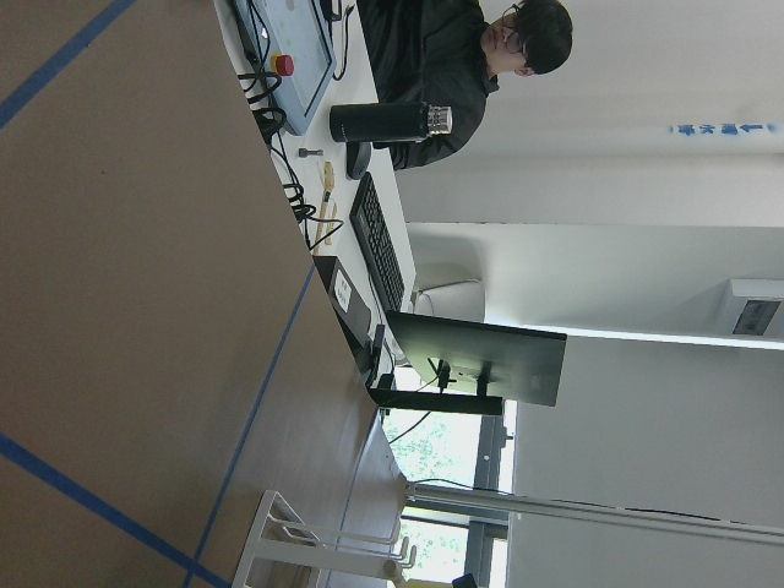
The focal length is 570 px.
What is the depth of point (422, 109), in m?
1.04
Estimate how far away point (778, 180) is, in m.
2.17
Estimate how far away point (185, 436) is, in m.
0.52
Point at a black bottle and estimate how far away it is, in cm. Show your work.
Pixel: (396, 121)
Opposite edges: (329, 124), (451, 120)
Apparent size = sqrt((451 - 329)^2 + (124 - 120)^2) = 122 px
Physical size: about 22.9 cm
Distance from the camera = focal length * physical size / apparent size = 570 * 22.9 / 122 = 107.0 cm
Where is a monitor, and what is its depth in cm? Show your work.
Pixel: (494, 360)
Opposite edges: (401, 347), (560, 370)
Apparent size = sqrt((560 - 401)^2 + (370 - 347)^2) = 161 px
Physical size: about 31.1 cm
Distance from the camera = focal length * physical size / apparent size = 570 * 31.1 / 161 = 110.1 cm
